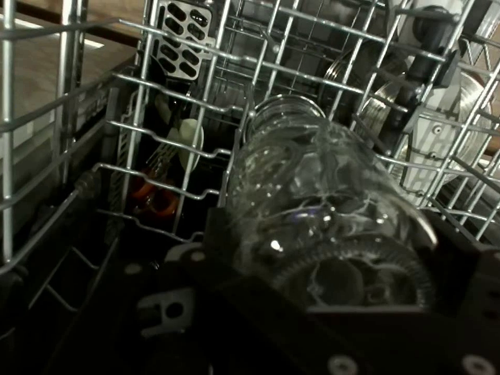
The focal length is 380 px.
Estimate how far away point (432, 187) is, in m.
0.339
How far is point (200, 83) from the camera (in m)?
0.504
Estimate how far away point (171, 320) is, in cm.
11.4
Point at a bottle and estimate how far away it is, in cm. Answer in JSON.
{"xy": [332, 230], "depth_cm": 12.3}
